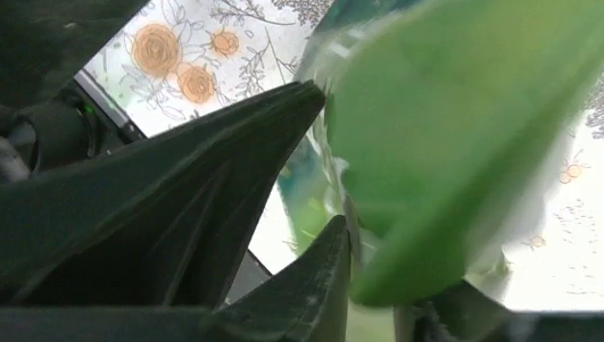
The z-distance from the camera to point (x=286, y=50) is 367 millimeters.
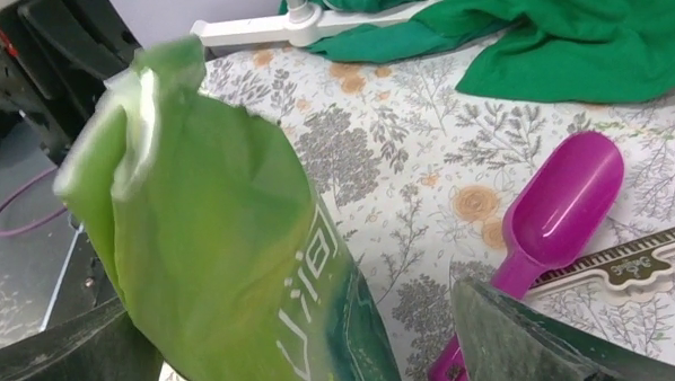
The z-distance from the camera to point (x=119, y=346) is 104 millimeters.
